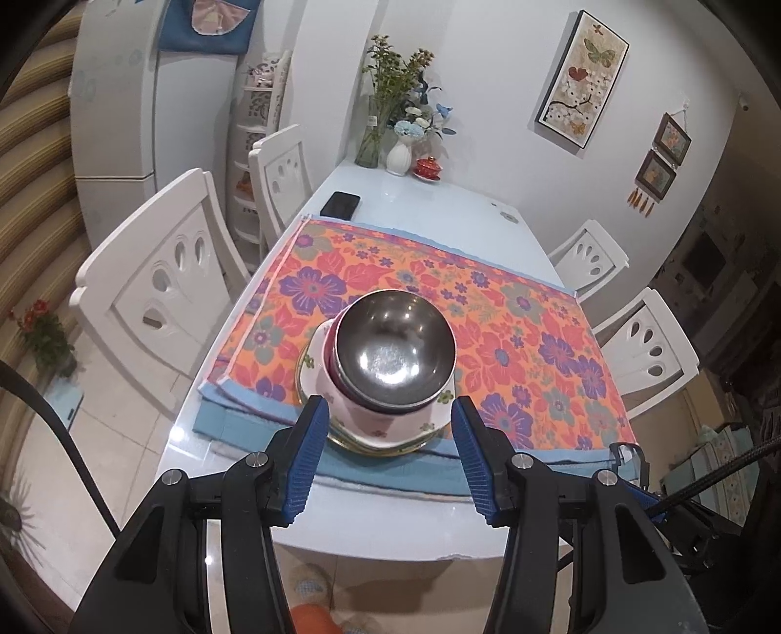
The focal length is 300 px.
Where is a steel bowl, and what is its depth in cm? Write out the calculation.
Position in the image: (394, 346)
Edge pixels: (333, 345), (455, 358)
Apparent span = sqrt((455 - 333)^2 + (358 - 345)^2) = 123 px
Physical span ≈ 11.9 cm
Depth = focal length * physical span / apparent span = 300 * 11.9 / 123 = 29.0 cm
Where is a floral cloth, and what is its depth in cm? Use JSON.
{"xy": [532, 370], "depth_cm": 49.1}
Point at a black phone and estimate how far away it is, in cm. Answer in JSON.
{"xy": [342, 203], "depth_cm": 74.3}
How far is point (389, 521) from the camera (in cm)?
28.3
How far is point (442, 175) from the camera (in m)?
1.149
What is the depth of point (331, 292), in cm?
49.1
